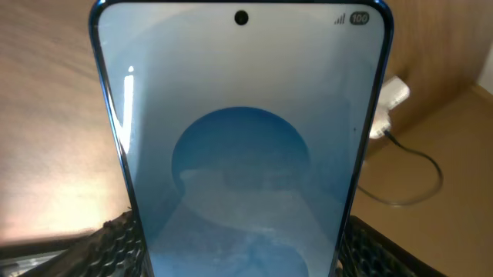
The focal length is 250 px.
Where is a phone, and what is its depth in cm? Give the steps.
Location: (242, 81)
Endpoints: (115, 138), (367, 138)
Size in the image = 367 − 115 = 252 px
Physical size ≈ 7.7 cm
Depth = focal length × physical size ÷ size in the image = 250 × 7.7 ÷ 252 = 7.6 cm
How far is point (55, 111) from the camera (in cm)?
21.4
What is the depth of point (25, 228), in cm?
32.9
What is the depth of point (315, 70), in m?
0.068
